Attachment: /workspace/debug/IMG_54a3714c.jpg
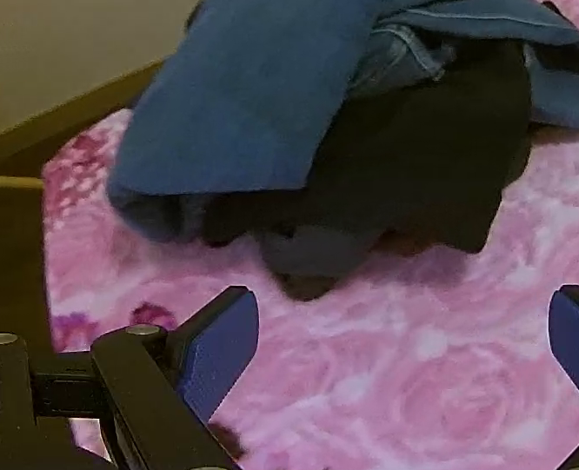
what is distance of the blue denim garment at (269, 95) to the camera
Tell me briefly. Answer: It's 48.8 cm away.
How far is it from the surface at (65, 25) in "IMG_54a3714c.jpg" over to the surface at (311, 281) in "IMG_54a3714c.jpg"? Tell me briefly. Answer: Somewhere around 111.9 cm.
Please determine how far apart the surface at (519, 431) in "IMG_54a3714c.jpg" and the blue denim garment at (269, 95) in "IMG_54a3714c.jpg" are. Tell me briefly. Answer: ~31.0 cm
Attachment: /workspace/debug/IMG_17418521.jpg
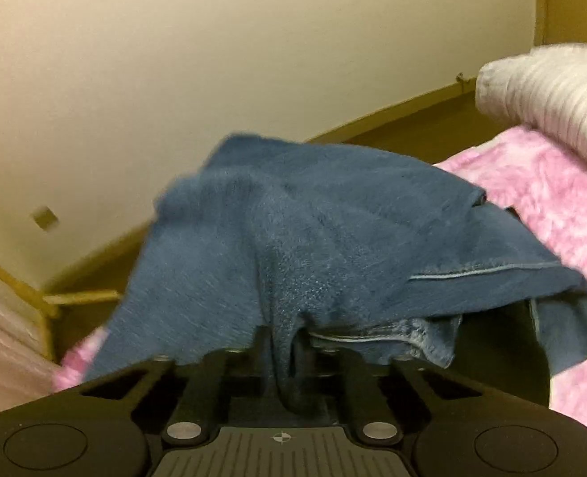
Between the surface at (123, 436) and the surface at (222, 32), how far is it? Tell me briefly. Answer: Estimated: 102.4 cm.
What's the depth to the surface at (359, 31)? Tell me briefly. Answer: That's 96.5 cm.
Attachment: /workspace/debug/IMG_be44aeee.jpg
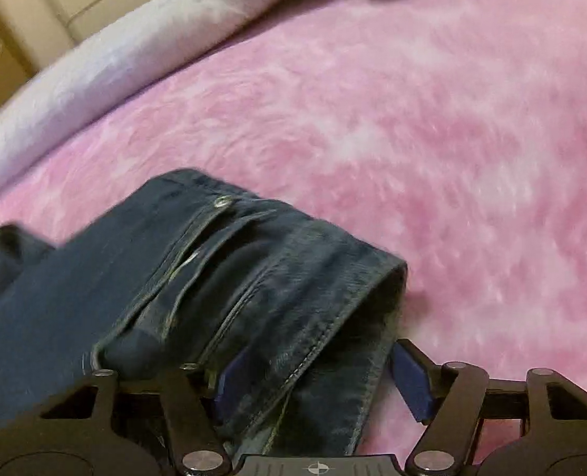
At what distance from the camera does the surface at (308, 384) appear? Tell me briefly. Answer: 13.9 cm or so.
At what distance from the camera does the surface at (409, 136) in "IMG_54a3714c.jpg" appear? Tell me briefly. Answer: Estimated at 49.4 cm.
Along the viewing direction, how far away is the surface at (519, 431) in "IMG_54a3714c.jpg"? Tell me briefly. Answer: Somewhere near 42.9 cm.
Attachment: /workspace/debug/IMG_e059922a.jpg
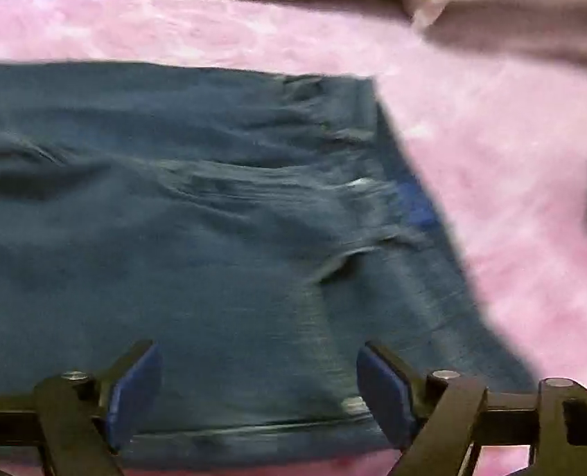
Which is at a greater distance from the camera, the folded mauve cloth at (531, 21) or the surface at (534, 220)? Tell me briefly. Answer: The folded mauve cloth at (531, 21), I'd say.
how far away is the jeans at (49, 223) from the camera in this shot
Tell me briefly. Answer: Estimated at 31.3 cm.
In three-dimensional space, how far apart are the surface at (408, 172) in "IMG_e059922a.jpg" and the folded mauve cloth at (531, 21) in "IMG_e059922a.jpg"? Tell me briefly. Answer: Roughly 60.6 cm.
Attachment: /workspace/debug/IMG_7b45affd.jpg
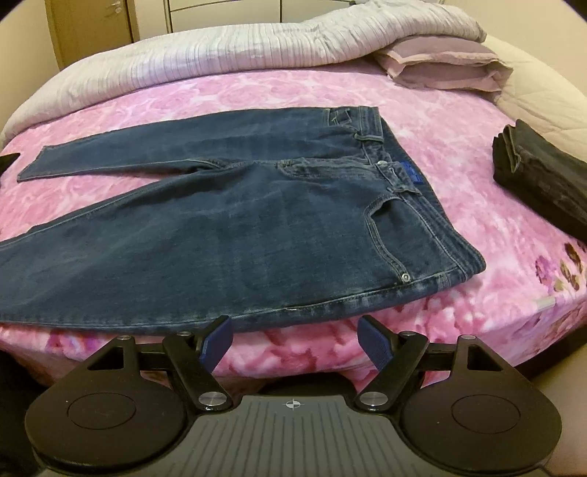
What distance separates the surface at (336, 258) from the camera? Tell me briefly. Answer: Its depth is about 28.4 cm.
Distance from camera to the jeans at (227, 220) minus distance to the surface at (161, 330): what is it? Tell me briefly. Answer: About 8.3 cm further away.
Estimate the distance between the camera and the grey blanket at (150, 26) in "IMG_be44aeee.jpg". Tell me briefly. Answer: 56.9 cm.
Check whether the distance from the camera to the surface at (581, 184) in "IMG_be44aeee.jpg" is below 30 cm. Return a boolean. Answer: true
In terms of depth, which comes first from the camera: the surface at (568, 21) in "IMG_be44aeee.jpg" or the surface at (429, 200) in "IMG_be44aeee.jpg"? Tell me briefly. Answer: It looks like the surface at (429, 200) in "IMG_be44aeee.jpg" is nearer.
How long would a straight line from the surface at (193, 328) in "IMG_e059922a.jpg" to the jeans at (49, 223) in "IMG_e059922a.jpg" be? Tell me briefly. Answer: That's roughly 12.7 cm.
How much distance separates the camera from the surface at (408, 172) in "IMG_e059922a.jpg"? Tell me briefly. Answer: Depth: 43.0 cm.
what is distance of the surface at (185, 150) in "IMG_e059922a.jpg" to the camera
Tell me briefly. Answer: Its depth is about 40.0 cm.
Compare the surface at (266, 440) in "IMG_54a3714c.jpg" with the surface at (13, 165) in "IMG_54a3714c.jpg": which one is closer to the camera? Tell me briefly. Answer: The surface at (266, 440) in "IMG_54a3714c.jpg", it seems.
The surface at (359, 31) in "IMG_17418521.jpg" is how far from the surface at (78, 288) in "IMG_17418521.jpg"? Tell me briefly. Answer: Roughly 142.1 cm.
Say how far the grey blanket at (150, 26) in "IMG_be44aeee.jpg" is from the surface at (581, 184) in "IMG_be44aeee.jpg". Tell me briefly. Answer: Around 65.3 cm, point to point.
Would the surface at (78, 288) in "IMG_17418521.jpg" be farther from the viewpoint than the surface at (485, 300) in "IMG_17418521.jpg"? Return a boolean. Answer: true
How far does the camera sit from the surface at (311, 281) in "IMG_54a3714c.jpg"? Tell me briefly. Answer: Maybe 53.6 cm.
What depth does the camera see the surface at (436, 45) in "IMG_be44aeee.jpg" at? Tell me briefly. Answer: Around 34.6 cm.
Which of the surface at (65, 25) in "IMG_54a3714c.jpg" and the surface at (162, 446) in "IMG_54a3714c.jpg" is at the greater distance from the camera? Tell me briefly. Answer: The surface at (65, 25) in "IMG_54a3714c.jpg" is deeper.
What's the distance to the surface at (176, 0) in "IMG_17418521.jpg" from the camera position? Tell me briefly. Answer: Approximately 70.9 cm.
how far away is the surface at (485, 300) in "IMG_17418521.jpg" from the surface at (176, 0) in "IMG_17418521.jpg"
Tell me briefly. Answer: I get 98.2 cm.
